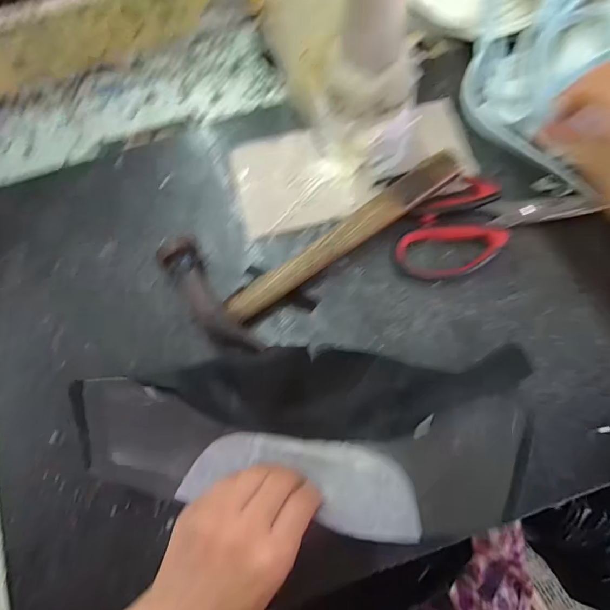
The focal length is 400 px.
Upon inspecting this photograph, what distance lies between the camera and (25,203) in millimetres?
357

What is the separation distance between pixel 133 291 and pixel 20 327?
92 mm

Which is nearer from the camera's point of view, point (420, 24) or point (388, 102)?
point (388, 102)

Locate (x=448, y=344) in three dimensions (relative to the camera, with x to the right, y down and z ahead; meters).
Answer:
(0.114, 0.032, 0.315)

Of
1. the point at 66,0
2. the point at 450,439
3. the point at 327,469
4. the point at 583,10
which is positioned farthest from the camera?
the point at 66,0

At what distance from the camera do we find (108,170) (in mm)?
364

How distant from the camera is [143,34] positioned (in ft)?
1.37

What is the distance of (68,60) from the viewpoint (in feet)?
1.34

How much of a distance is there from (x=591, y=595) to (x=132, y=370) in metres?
1.02

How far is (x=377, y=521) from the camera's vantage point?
0.26m

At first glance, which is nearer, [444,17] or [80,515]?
[80,515]

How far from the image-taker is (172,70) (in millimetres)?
425

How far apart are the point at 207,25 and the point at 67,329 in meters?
0.35

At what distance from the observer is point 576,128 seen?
10.15 inches

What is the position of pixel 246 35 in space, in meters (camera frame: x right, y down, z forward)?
(-0.063, -0.290, 0.428)

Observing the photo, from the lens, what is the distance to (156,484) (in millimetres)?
261

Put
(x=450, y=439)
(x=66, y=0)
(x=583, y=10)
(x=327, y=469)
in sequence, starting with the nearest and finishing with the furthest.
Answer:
(x=450, y=439) → (x=327, y=469) → (x=583, y=10) → (x=66, y=0)

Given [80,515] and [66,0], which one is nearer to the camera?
[80,515]

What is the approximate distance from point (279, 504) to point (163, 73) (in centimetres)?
43.4

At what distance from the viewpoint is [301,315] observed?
322 millimetres

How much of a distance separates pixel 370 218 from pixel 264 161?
0.12 m

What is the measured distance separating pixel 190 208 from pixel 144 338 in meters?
0.12

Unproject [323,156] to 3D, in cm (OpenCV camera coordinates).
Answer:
(1.7, -13.3, 35.5)
